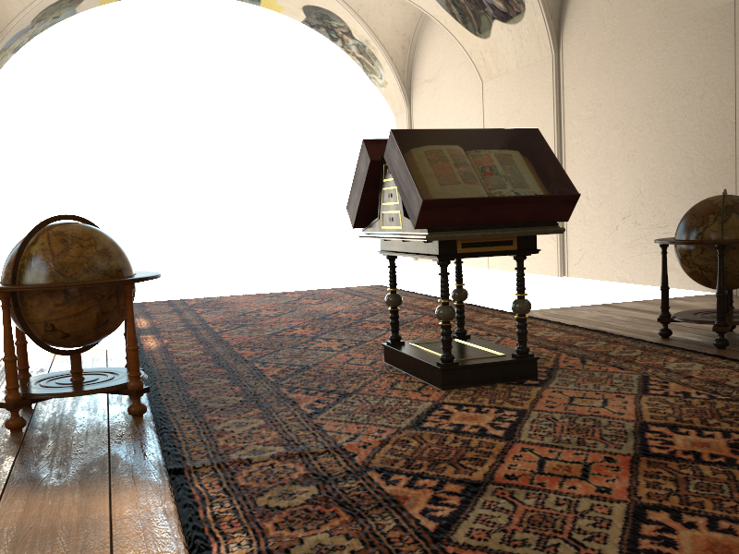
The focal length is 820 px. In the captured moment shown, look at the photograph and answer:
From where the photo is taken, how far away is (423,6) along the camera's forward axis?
18.3 m

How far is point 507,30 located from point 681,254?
9.93 m

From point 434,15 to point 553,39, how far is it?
12.8 feet

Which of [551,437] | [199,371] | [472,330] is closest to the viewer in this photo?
[551,437]

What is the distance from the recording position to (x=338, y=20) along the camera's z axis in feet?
72.0

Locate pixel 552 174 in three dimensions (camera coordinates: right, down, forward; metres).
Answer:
(1.37, -0.77, 6.09)

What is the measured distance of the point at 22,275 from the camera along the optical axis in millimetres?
5560

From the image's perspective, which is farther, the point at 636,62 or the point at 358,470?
the point at 636,62

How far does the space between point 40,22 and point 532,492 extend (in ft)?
66.2

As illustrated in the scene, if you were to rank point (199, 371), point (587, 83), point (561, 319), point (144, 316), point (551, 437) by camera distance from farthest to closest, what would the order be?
point (587, 83), point (144, 316), point (561, 319), point (199, 371), point (551, 437)

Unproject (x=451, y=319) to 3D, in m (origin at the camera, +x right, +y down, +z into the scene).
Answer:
(0.61, 0.31, 6.04)

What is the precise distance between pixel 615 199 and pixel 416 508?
37.1 ft

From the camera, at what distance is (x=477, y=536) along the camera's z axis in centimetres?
329

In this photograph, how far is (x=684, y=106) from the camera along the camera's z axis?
12.1 metres

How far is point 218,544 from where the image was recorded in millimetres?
3354

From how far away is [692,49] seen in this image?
39.1 ft

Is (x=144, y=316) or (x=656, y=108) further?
(x=656, y=108)

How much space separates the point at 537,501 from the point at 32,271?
12.1ft

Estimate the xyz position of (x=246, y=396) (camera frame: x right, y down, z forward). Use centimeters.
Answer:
(-92, 90, 616)

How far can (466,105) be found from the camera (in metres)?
19.4

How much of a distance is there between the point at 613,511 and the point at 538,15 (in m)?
13.3

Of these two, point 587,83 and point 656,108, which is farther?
point 587,83

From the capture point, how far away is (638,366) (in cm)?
659
